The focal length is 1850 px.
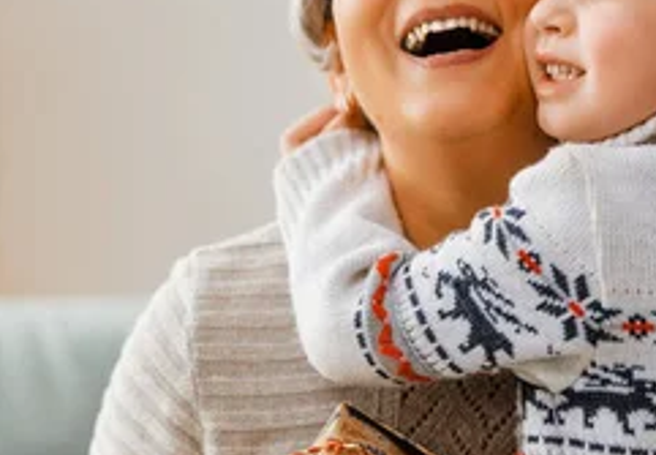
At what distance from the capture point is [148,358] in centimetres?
166

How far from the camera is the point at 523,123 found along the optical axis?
162 cm

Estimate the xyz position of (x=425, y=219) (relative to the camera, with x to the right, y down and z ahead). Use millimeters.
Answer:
(90, -7, 1694)

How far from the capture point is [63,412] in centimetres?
203

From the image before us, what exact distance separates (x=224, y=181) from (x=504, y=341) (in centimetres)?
344

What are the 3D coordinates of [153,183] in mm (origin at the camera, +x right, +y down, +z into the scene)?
(-438, -111, 4735)

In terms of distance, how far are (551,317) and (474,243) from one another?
86 millimetres

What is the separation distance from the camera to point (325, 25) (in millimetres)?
1755

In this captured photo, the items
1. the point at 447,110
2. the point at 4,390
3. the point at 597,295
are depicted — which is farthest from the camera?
the point at 4,390

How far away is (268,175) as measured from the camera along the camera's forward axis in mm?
4651

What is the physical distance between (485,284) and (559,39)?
0.83 ft

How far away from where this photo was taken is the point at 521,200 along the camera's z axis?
1344mm

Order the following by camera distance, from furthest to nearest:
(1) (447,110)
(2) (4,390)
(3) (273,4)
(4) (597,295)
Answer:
(3) (273,4) > (2) (4,390) > (1) (447,110) > (4) (597,295)

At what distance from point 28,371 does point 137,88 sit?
274cm

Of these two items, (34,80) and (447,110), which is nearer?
(447,110)

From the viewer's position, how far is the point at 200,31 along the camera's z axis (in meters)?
4.72

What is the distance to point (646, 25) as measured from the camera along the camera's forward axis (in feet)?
4.58

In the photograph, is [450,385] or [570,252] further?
[450,385]

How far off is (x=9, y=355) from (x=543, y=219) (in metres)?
0.90

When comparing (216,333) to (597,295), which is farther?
(216,333)

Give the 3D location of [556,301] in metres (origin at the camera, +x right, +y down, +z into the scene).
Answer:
(0.16, 0.05, 1.30)

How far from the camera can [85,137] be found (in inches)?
187

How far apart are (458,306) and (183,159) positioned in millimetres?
3435
